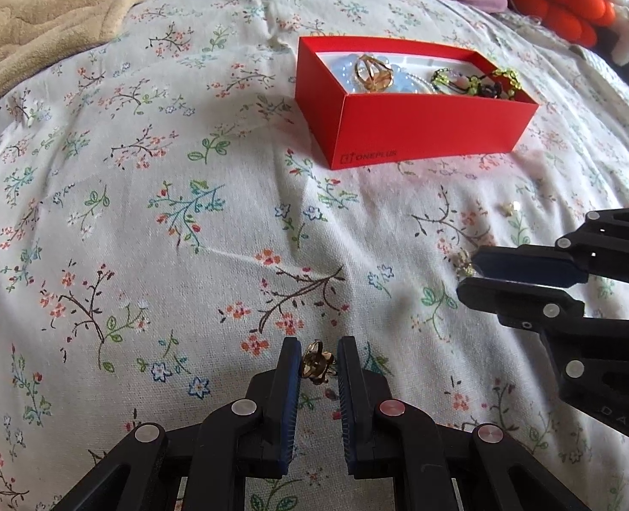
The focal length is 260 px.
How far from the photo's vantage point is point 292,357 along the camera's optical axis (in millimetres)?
104

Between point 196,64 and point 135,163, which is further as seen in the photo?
point 196,64

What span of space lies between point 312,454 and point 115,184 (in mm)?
194

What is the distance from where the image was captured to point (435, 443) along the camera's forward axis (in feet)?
0.204

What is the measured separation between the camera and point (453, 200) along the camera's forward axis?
190 millimetres

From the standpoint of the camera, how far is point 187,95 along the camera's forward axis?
225mm

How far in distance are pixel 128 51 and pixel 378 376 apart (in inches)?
16.15

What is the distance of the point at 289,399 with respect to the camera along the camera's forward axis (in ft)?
0.273

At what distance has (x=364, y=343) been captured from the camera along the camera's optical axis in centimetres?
13.7

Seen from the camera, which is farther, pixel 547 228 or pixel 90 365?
pixel 547 228

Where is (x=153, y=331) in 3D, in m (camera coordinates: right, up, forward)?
(-0.075, -0.035, 0.130)

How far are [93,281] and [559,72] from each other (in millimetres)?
680

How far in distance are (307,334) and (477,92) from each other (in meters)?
0.236

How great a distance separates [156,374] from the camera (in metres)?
0.119

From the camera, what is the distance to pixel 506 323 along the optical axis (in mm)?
116

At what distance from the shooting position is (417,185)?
195 millimetres

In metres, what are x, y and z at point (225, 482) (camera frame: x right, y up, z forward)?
(-0.019, -0.047, 0.052)

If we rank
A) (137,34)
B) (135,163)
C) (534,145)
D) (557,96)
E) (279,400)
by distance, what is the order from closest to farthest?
(279,400) → (135,163) → (534,145) → (137,34) → (557,96)

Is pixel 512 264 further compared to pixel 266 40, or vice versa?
pixel 266 40

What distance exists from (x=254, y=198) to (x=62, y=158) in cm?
19.3

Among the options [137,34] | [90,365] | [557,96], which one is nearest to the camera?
[90,365]

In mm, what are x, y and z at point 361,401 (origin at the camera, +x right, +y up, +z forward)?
(13, -41, 81)

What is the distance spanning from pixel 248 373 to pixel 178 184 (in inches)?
4.68
